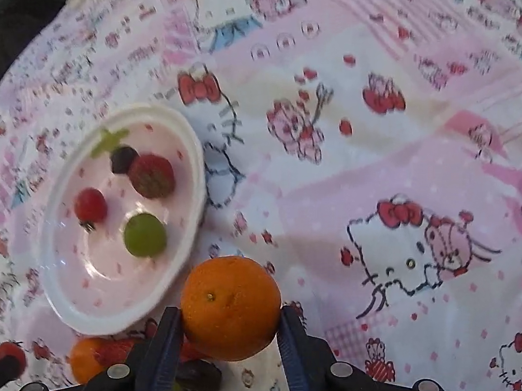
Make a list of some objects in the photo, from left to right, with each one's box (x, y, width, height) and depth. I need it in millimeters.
1. pink plate: [40, 104, 166, 230]; 248 mm
2. small red tomato: [74, 188, 33, 43]; 244 mm
3. red strawberry: [93, 338, 50, 30]; 185 mm
4. dark purple fruit: [110, 145, 28, 29]; 244 mm
5. green lime: [123, 213, 44, 45]; 205 mm
6. red strawberry: [127, 154, 48, 45]; 209 mm

